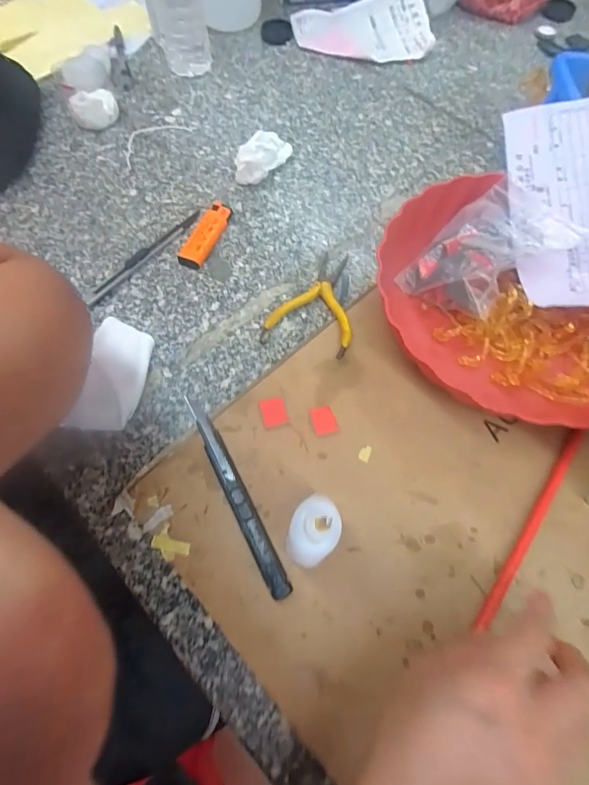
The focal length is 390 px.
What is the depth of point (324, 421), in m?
0.305
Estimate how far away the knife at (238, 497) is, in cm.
28.4
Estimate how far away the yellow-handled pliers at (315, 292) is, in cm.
35.7
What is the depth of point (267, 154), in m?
0.408
